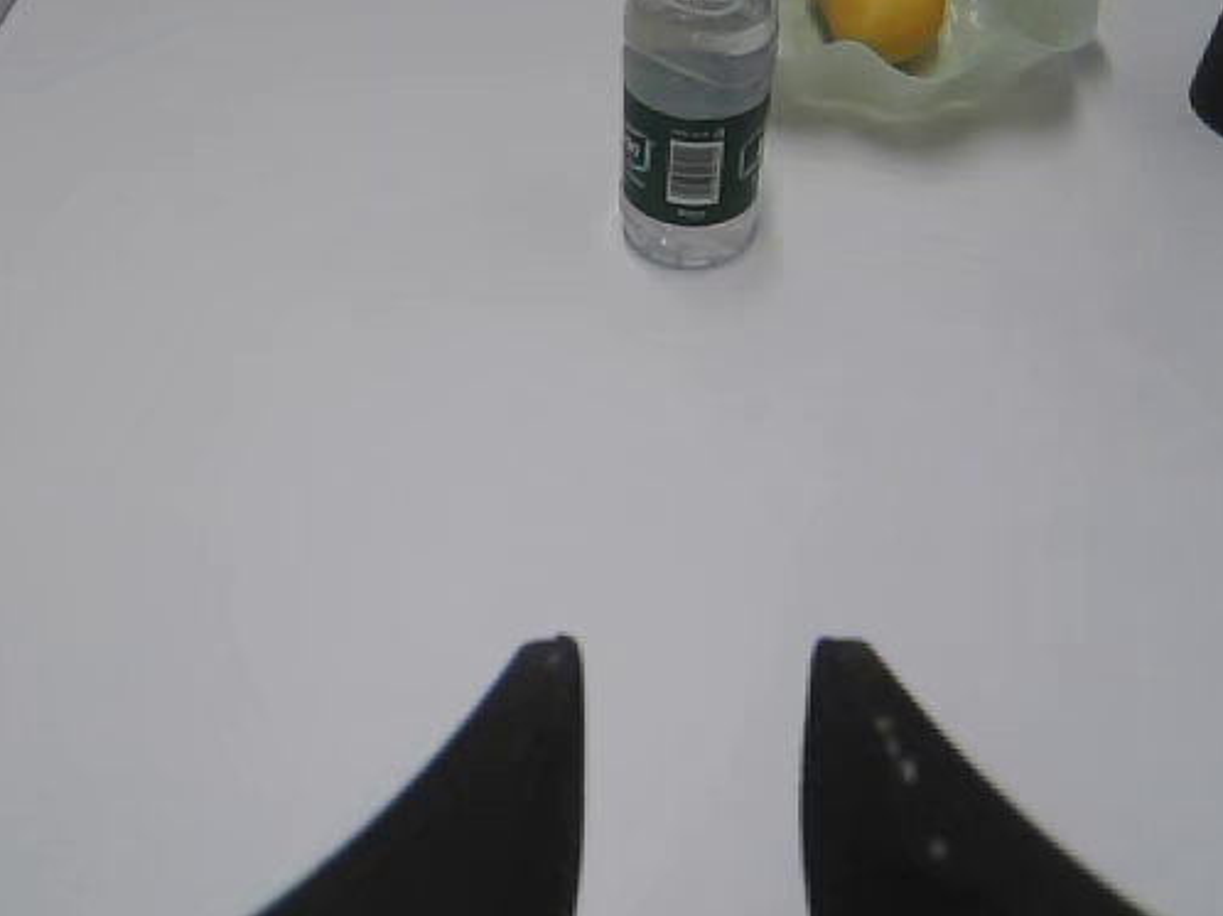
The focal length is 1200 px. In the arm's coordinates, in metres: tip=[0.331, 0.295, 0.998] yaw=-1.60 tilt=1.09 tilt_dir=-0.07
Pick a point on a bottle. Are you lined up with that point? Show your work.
Bottle: at (701, 28)
Going straight down, the gripper lands: below the image
Error right in the image ≈ 0.017 m
Error up in the image ≈ 0.331 m
Image right, in the arm's axes = (cos(yaw), sin(yaw)) = (cos(-1.60), sin(-1.60)) = (-0.029, -1.000)
Image up, in the arm's axes = (-sin(yaw), cos(yaw)) = (1.000, -0.029)
Move = error right * image right + error up * image up = 0.017 * (-0.029, -1.000) + 0.331 * (1.000, -0.029) = (0.331, -0.027) m
Target = tip + move = (0.331, 0.295) + (0.331, -0.027) = (0.662, 0.268) m
Distance to move = sqrt(0.331^2 + (-0.027)^2) = 0.332 m
Lined up (within 0.02 m)? 0.332 >= 0.02, so no
